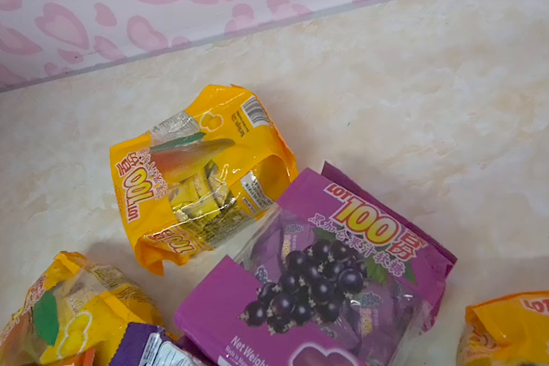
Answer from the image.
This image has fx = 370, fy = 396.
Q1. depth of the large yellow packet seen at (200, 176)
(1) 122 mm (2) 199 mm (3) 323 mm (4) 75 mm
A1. (3)

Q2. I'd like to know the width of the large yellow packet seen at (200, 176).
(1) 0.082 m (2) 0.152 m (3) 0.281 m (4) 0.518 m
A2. (2)

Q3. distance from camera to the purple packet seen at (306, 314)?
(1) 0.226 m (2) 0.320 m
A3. (1)

